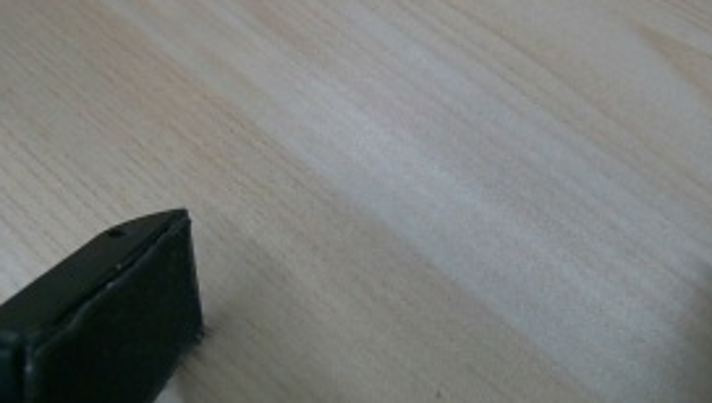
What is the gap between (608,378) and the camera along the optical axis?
0.295 ft

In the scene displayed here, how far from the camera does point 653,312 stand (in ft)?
0.306

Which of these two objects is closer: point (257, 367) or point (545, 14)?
point (257, 367)

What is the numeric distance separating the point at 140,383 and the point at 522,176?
72 millimetres

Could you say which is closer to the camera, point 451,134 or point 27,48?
point 451,134

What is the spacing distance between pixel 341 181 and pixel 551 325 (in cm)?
4.7

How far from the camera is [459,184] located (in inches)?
4.23

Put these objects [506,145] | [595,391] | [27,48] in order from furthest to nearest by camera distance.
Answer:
[27,48]
[506,145]
[595,391]

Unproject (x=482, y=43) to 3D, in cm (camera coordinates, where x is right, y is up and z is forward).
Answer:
(2.8, 3.4, 12.1)

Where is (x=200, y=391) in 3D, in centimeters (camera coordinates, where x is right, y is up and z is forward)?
(-2.5, -3.1, 9.7)

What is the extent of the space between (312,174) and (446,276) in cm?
3.3

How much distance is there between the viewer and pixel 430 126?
0.114 metres

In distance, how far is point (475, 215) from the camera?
10.4cm

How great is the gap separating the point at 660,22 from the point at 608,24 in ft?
0.039

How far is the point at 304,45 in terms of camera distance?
126 millimetres

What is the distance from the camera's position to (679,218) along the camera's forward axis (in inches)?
3.92

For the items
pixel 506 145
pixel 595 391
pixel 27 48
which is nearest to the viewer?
pixel 595 391

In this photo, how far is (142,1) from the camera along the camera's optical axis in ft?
0.447

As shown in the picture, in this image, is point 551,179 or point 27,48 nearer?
point 551,179

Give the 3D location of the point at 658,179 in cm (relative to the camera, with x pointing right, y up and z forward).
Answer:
(5.8, 0.4, 10.3)

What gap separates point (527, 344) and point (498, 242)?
1.9 cm

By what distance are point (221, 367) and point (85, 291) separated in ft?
0.121

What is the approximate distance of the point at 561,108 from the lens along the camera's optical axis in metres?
0.112
